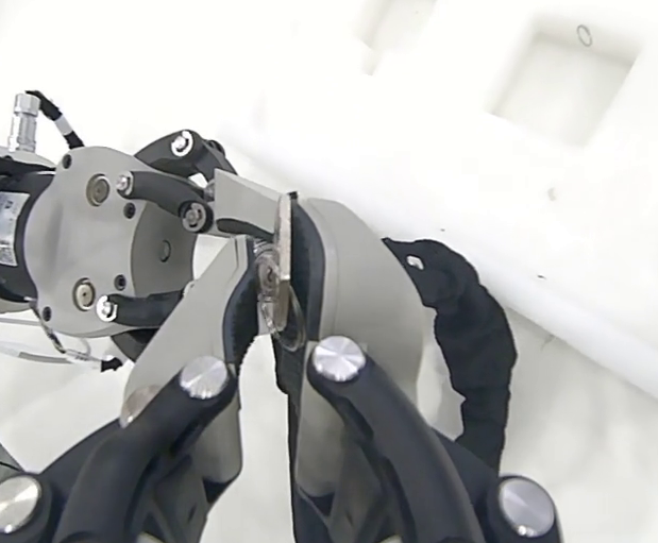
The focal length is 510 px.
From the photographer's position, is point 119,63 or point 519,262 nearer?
point 519,262

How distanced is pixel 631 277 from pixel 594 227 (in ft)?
0.085

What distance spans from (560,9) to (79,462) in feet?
0.878

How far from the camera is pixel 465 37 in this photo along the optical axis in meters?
0.255

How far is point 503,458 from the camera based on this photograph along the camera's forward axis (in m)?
0.276

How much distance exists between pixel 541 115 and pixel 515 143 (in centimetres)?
2.1

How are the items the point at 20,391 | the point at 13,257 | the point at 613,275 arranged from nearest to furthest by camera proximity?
the point at 13,257
the point at 613,275
the point at 20,391

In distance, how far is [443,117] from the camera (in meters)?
0.257

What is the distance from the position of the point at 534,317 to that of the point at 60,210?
8.14 inches

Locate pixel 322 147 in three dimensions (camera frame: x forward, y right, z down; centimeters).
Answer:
(28.0, -0.7, -6.8)

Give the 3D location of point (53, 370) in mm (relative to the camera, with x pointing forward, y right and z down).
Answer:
(431, -245, 88)

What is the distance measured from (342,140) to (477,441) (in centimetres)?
17.2

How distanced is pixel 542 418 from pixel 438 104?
0.553ft

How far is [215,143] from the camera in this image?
19.1cm

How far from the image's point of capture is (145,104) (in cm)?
39.1

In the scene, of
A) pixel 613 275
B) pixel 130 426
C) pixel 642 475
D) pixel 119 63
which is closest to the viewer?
pixel 130 426

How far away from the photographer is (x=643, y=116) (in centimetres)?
22.2

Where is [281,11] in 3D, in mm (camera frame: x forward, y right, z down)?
(291, -31, -155)

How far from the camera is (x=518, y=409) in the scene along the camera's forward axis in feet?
0.895

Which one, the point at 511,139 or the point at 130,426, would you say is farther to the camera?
the point at 511,139

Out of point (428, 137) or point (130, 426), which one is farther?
point (428, 137)

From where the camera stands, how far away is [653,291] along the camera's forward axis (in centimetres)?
22.0

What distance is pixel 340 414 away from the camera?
0.278 feet
